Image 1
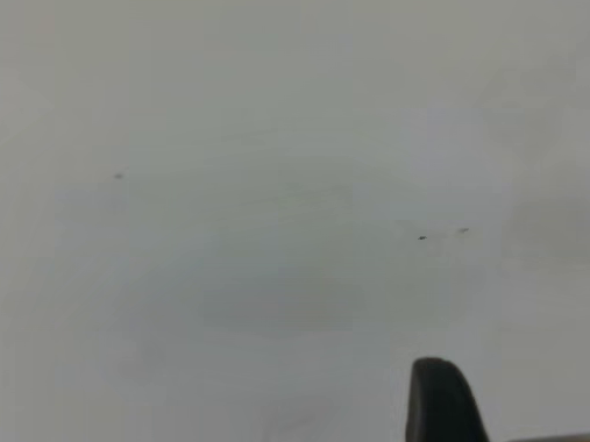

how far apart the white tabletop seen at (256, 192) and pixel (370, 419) 170 mm.
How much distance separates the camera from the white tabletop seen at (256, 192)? 487 mm.
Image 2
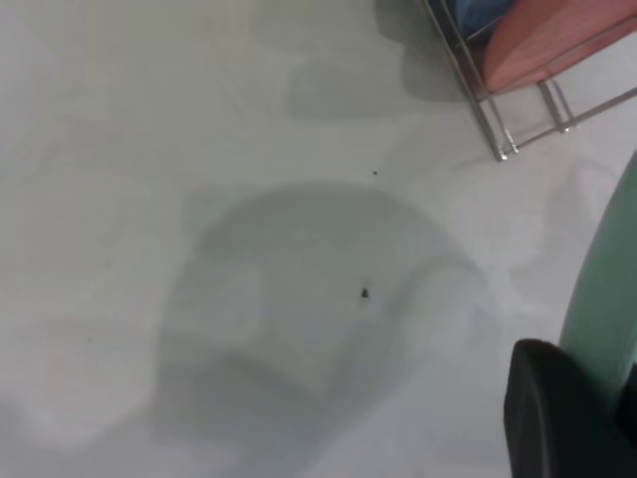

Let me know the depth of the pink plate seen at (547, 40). 308 mm.
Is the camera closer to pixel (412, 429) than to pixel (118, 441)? No.
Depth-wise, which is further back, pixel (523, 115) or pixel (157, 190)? Pixel (523, 115).
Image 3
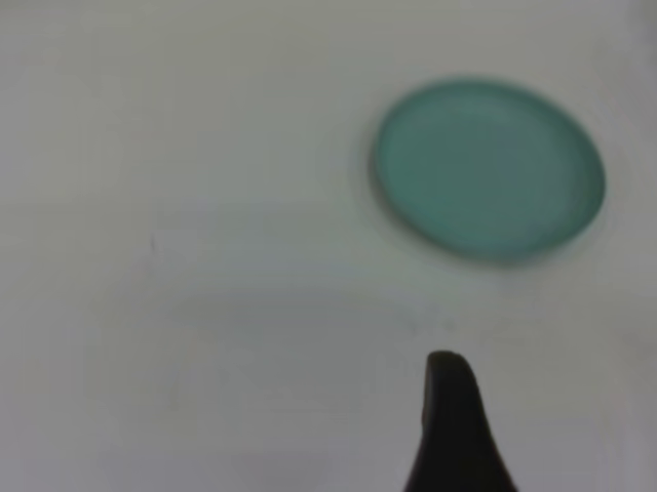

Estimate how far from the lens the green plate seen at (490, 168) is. 553 mm.
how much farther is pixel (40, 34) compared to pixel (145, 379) 151 mm.
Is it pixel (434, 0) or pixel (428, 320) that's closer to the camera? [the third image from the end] Pixel (428, 320).
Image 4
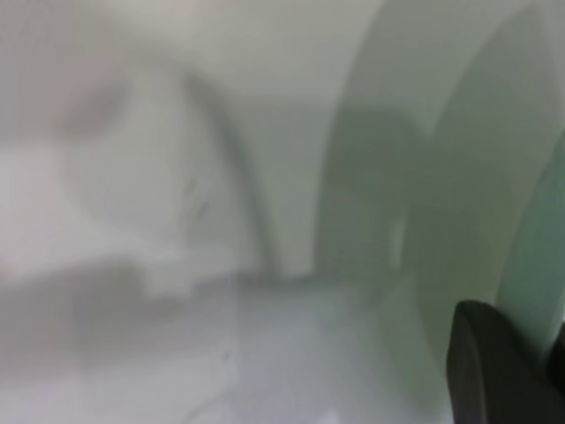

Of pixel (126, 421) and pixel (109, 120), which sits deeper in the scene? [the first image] Pixel (109, 120).
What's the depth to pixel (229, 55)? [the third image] 592 mm.
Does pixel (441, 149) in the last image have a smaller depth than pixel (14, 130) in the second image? Yes.
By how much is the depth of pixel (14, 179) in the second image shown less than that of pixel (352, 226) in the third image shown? 307 mm.
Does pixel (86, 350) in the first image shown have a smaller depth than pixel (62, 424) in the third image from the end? No.
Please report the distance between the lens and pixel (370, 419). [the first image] 412 mm.
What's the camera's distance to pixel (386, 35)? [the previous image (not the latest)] 623 mm.
